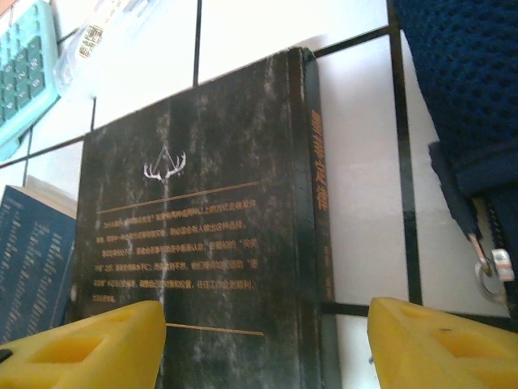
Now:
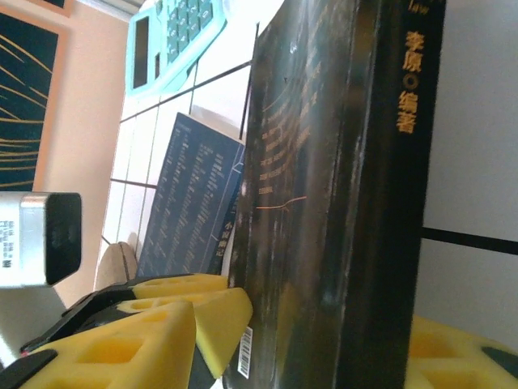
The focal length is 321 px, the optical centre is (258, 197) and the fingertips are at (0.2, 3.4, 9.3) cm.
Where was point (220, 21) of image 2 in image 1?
[53, 94]
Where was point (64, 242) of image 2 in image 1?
out of view
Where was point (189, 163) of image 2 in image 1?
[22, 244]
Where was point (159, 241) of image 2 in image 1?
out of view
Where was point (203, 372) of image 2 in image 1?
out of view
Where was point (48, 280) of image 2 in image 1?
out of view
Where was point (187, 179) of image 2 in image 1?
[19, 263]
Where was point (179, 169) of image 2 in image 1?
[9, 252]
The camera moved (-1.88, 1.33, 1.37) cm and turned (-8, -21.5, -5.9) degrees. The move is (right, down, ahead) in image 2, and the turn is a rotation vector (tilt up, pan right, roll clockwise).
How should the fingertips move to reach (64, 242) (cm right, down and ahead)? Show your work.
Match in image 1: out of view, so can't triangulate
Estimated depth ≈ 15.9 cm
Right of the camera = (x - centre x) * depth / focal length = (64 - 258) * 15.9 / 321 = -9.6 cm
Down from the camera = (y - centre y) * depth / focal length = (242 - 197) * 15.9 / 321 = 2.2 cm
From the fingertips = (right, down, depth) - fingertips = (-9.6, 2.2, 15.9) - (0.2, 3.4, 9.3) = (-9.8, -1.2, 6.6) cm
If I closed now, would that point be between the fingertips? no
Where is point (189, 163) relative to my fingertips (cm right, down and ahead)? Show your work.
Match in image 1: (22, 244)
Lens distortion: small
Corrected for the turn = (22, 244) rotated by (8, 21.5, 5.9) degrees = (173, 180)
Disparity in y = 180 - 163 = 17 px
Pixels from centre = 180 - 197 = -17 px
Depth = (focal length * move down - pixels from centre * move ahead) / disparity = (321 * 1.33 - (-17) * 1.37) / 17 = (426.93 - (-23.29)) / 17 = 450.22 / 17 = 26.5 cm
Right of the camera = (x - centre x) * depth / focal length = (189 - 258) * 26.5 / 321 = -5.7 cm
Down from the camera = (y - centre y) * depth / focal length = (163 - 197) * 26.5 / 321 = -2.8 cm
From the fingertips = (right, down, depth) - fingertips = (-5.7, -2.8, 26.5) - (0.2, 3.4, 9.3) = (-5.9, -6.2, 17.2) cm
If I closed now, would that point be between the fingertips? no
